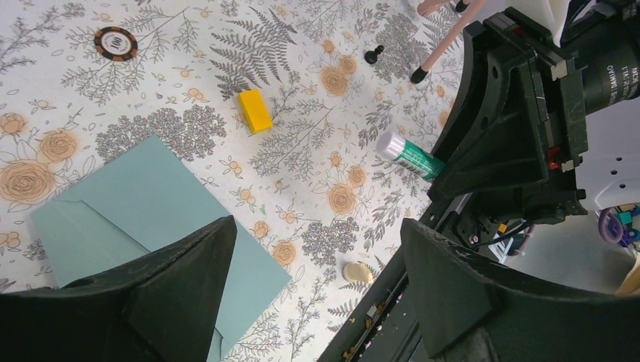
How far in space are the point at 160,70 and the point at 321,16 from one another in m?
0.249

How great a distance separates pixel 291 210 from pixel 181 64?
0.214 meters

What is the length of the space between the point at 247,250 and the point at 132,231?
115mm

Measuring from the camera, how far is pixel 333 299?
39.6cm

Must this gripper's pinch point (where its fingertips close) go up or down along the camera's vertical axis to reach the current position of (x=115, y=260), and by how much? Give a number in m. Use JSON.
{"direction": "down", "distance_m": 0.054}

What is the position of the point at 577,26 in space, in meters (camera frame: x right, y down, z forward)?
(0.148, -0.091, 0.185)

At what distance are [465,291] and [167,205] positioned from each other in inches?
12.66

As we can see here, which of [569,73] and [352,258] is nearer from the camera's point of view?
[569,73]

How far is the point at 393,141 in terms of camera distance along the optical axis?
23.2 centimetres

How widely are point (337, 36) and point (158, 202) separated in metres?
0.346

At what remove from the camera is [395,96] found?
0.514 metres

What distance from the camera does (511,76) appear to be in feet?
0.578

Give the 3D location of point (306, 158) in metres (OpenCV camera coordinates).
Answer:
(-0.020, -0.033, 0.420)

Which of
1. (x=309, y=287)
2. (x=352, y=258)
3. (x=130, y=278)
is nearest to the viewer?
(x=130, y=278)

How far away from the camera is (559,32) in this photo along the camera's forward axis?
0.164 m

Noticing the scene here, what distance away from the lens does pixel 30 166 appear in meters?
0.293

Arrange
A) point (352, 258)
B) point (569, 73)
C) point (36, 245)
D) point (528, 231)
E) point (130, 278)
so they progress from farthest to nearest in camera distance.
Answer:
point (528, 231) → point (352, 258) → point (36, 245) → point (569, 73) → point (130, 278)

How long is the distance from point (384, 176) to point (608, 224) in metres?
0.590

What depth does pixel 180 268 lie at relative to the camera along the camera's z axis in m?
0.089

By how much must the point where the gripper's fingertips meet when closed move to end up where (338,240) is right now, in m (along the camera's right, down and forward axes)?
(0.024, 0.054, 0.267)

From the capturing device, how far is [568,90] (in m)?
0.173

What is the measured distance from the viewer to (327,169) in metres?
0.432

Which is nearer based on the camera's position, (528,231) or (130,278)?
(130,278)

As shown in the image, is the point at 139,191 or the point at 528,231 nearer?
the point at 139,191

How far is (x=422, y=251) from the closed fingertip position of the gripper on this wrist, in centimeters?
5.1

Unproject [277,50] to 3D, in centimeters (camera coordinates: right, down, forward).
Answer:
(-6.0, -18.0, 43.6)

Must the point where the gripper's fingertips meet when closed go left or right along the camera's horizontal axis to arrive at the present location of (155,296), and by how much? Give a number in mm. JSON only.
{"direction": "left", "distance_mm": 37}
